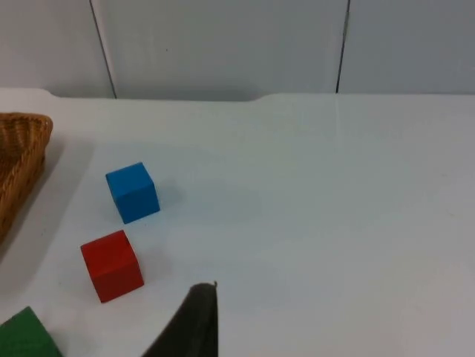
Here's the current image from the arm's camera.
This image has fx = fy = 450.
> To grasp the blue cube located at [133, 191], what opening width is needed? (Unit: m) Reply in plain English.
I'd say 0.051 m.
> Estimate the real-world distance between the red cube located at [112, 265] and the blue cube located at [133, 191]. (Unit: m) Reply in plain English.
My estimate is 0.112 m.
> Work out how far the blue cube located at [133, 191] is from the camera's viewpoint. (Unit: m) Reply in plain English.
The depth is 0.558 m.
